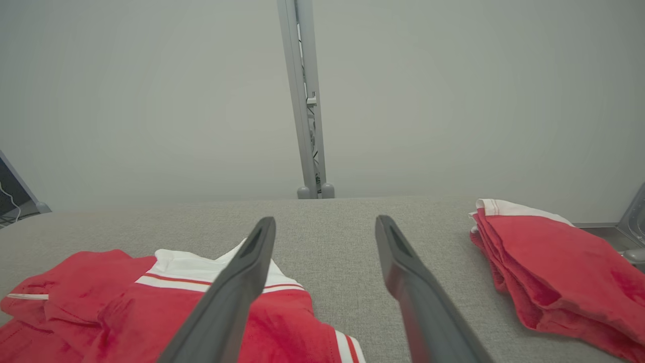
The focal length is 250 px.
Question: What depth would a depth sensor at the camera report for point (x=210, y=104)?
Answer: 64.9 centimeters

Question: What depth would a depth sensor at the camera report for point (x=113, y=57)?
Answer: 60.0 centimeters

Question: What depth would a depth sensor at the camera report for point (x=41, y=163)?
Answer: 77.5 centimeters

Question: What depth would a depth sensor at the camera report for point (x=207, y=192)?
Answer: 79.5 centimeters

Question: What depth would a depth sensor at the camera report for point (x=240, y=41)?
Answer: 56.7 centimeters

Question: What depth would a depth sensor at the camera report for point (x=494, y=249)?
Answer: 26.1 centimeters

